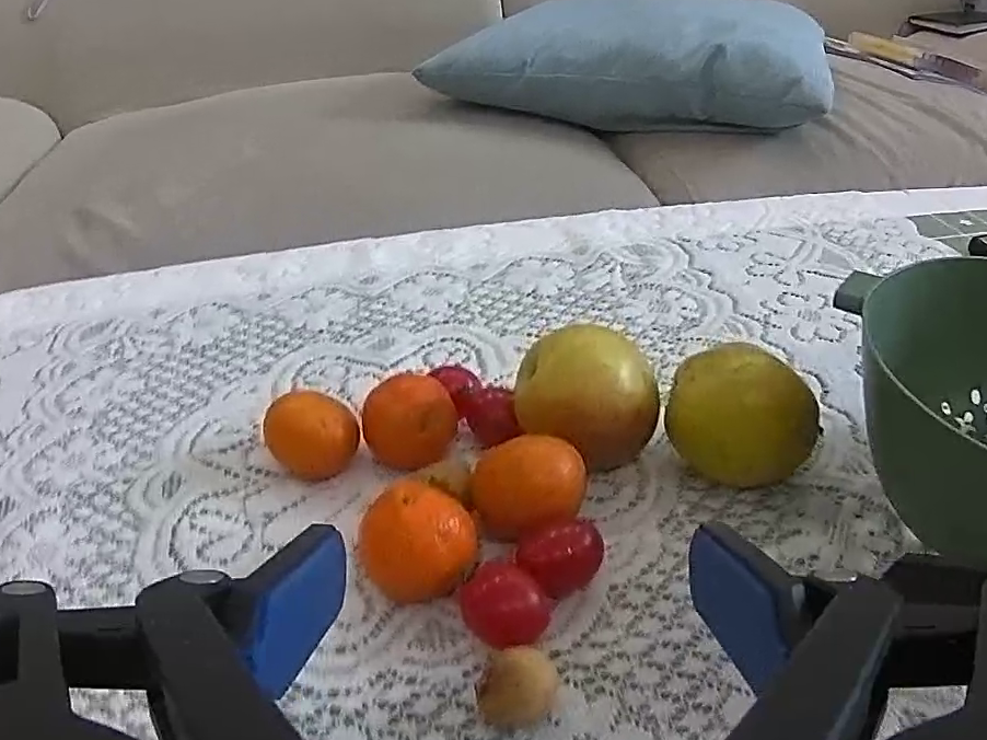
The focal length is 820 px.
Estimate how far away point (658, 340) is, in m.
0.478
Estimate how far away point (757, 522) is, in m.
0.338
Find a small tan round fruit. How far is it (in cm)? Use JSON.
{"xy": [513, 697], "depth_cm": 24.6}
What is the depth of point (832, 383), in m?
0.431
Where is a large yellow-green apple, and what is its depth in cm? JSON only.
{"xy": [587, 386], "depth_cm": 34.3}
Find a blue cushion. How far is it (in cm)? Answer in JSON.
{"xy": [623, 60], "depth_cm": 81.7}
